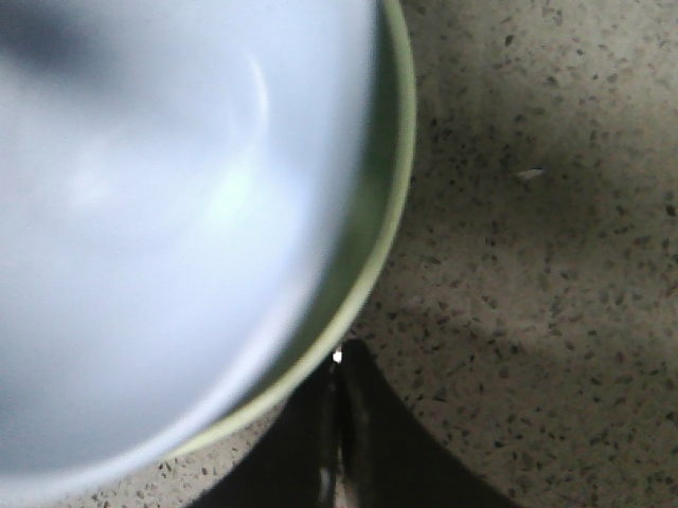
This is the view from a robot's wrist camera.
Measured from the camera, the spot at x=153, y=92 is 15cm away.
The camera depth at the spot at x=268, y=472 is 7cm.
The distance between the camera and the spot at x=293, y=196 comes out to 12cm.
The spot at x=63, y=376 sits 12cm from the camera.
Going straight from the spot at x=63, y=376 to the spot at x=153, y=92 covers 8cm.
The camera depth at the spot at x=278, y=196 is 12cm.
